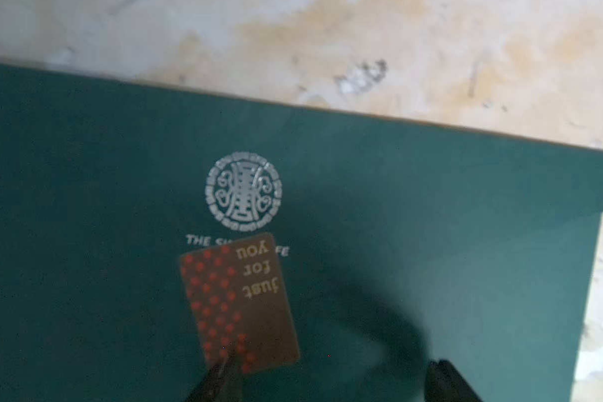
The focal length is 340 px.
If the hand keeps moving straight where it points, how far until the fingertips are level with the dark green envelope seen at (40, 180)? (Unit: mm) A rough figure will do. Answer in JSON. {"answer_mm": 15}
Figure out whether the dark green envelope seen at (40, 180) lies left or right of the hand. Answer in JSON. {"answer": "left"}
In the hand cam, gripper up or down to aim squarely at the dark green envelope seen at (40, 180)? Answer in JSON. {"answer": "up"}
